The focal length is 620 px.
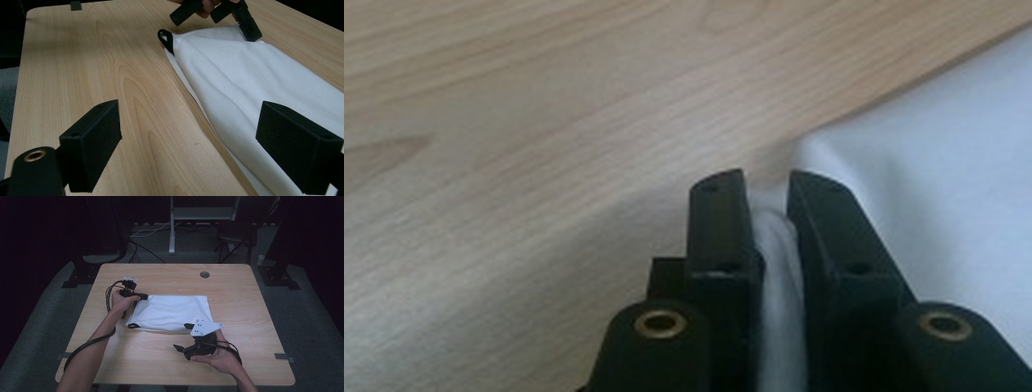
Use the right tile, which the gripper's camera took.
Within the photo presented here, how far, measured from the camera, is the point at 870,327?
74 mm

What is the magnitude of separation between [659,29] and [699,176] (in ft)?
0.119

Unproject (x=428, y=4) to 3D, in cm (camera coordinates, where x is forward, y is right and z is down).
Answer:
(12.4, -5.2, -3.9)

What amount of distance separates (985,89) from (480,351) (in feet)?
0.406

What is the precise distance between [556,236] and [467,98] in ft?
0.106

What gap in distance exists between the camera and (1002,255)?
0.112 meters

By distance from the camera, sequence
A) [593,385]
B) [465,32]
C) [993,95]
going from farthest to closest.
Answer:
1. [993,95]
2. [465,32]
3. [593,385]

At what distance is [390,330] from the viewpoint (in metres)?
0.098

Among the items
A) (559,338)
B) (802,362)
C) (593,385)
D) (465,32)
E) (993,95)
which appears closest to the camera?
(593,385)

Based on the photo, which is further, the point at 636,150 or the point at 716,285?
the point at 636,150

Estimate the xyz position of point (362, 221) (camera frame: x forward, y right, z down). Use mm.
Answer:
(104, -54, 4)

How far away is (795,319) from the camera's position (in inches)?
3.36

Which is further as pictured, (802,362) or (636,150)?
(636,150)

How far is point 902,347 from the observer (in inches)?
2.62

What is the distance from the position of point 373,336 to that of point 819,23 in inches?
4.51

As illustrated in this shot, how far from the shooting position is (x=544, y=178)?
0.115 meters

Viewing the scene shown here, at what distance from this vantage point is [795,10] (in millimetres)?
149

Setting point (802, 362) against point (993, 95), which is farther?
point (993, 95)

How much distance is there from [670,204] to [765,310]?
1.50 inches

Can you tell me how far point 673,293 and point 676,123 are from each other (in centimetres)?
4.9

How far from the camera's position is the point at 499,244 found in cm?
10.7

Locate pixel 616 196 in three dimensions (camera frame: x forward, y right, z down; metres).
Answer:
(0.116, -0.013, 0.000)

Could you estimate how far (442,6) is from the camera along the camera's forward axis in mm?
125
